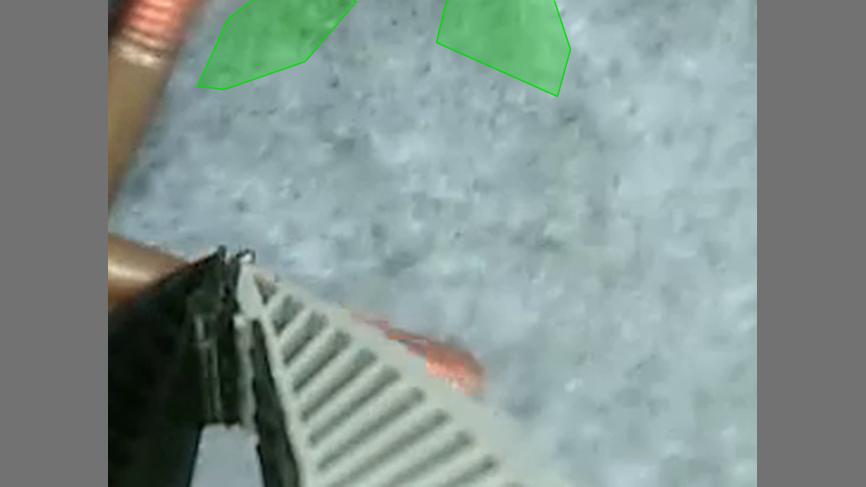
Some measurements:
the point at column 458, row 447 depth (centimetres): 10
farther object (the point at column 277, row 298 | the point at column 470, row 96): point at column 470, row 96
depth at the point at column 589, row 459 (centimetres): 17
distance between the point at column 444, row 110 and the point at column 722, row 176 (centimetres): 4
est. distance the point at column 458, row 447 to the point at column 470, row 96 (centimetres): 6
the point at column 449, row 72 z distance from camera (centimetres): 14
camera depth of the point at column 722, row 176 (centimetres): 15
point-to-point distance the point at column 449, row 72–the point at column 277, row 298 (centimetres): 4
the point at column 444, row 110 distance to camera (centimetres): 14
